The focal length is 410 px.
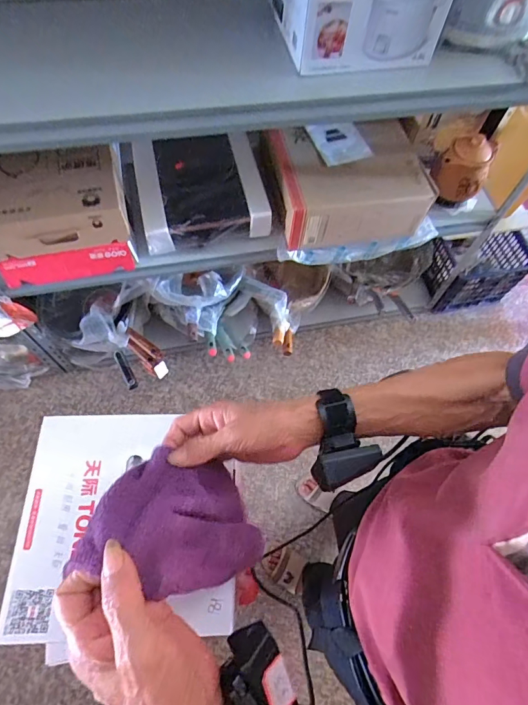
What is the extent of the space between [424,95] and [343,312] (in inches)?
34.59

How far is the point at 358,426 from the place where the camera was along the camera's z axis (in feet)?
1.343

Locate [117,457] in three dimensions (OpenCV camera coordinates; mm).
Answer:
(-181, 130, 503)

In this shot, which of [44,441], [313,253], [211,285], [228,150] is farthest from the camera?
[211,285]

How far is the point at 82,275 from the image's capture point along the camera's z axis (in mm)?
1064

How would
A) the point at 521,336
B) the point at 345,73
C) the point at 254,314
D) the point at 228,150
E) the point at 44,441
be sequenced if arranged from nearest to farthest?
1. the point at 44,441
2. the point at 345,73
3. the point at 228,150
4. the point at 254,314
5. the point at 521,336

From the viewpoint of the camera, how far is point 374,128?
109.4 centimetres

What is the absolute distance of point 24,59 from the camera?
97.7 cm

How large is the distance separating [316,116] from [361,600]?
2.748 feet

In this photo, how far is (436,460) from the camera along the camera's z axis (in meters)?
0.483

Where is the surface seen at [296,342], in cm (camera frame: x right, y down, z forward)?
(13.2, -3.9, 161.9)

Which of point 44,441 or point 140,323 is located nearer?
point 44,441

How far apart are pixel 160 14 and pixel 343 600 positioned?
115.7cm

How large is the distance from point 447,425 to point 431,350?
52.44 inches

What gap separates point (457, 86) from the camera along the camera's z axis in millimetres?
840

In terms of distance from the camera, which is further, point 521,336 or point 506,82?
point 521,336

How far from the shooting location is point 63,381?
149.8cm

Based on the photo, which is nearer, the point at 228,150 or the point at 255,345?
the point at 228,150

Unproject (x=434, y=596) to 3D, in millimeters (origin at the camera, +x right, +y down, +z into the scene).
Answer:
(123, 176, 286)

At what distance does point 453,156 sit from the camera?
3.648ft

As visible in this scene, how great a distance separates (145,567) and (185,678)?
0.080 meters

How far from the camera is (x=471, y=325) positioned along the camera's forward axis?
5.711 feet

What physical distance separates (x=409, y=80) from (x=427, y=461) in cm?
79.0
